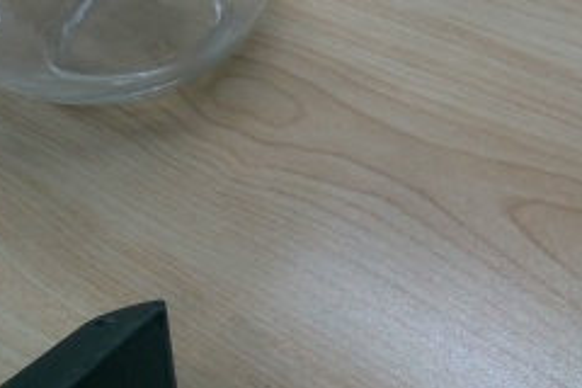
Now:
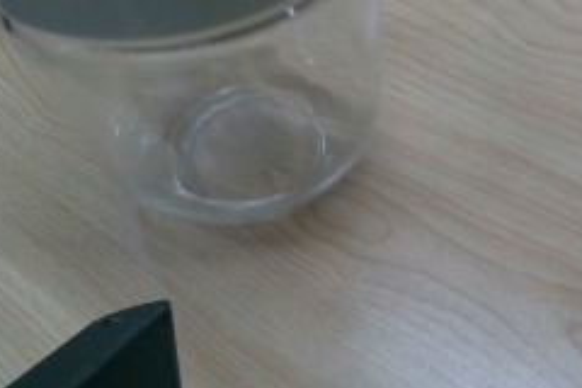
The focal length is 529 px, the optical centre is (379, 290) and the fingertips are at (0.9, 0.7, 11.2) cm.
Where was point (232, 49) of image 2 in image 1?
out of view
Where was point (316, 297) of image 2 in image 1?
[213, 187]
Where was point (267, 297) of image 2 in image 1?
[155, 191]
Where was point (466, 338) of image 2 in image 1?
[390, 223]
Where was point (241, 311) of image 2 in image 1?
[123, 208]
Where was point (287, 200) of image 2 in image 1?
[174, 71]
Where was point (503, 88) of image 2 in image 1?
out of view
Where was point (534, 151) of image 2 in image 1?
[469, 19]
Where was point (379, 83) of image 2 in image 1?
out of view
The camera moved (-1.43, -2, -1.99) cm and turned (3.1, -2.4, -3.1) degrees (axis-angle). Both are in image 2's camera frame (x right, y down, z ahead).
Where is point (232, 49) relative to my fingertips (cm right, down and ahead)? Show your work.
Match in image 1: out of view, so can't triangulate
Depth by eye ≈ 16.3 cm
Right of the camera = (x − centre x) × depth / focal length = (232 − 379) × 16.3 / 529 = -4.5 cm
Down from the camera = (y − centre y) × depth / focal length = (49 − 290) × 16.3 / 529 = -7.4 cm
Offset = (right, down, depth) − fingertips = (-4.5, -7.4, 16.3) − (0.9, 0.7, 11.2) = (-5.4, -8.1, 5.1) cm
Would closing now pinch that exact spot? no
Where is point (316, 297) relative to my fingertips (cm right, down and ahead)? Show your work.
Match in image 1: (213, 187)
Lens distortion: small
Corrected for the turn = (213, 187) rotated by (-3.1, 2.4, 3.1) degrees = (243, 209)
Disparity in y = 209 − 297 = -88 px
Pixels from centre = 209 − 290 = -81 px
Depth = (focal length × move down − pixels from centre × move ahead) / disparity = (529 × (-2) − (-81) × (-1.99)) / (-88) = (-1058 − 161.19) / (-88) = -1219.19 / (-88) = 13.9 cm
Right of the camera = (x − centre x) × depth / focal length = (316 − 379) × 13.9 / 529 = -1.7 cm
Down from the camera = (y − centre y) × depth / focal length = (297 − 290) × 13.9 / 529 = 0.2 cm
Offset = (right, down, depth) − fingertips = (-1.7, 0.2, 13.9) − (0.9, 0.7, 11.2) = (-2.6, -0.5, 2.7) cm
Would closing now pinch that exact spot? no
